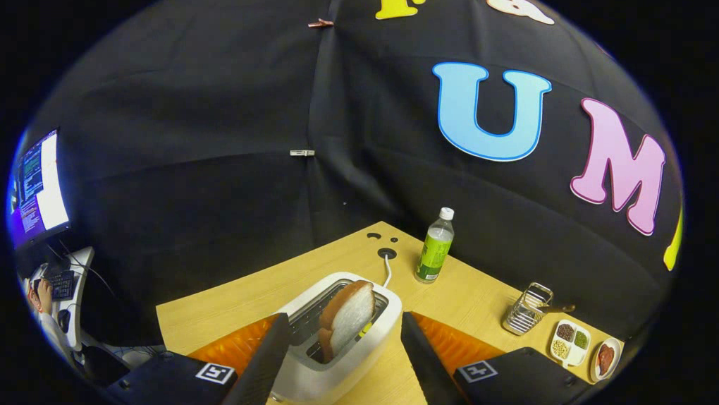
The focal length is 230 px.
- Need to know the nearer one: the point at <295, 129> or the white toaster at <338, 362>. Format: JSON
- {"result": "white toaster at <338, 362>"}
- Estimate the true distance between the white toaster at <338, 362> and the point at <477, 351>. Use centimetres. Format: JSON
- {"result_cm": 16.8}
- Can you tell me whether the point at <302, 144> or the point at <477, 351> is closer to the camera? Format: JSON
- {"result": "point at <477, 351>"}
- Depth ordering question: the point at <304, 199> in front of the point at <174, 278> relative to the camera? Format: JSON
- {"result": false}
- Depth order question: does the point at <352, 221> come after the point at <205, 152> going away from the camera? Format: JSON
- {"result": true}
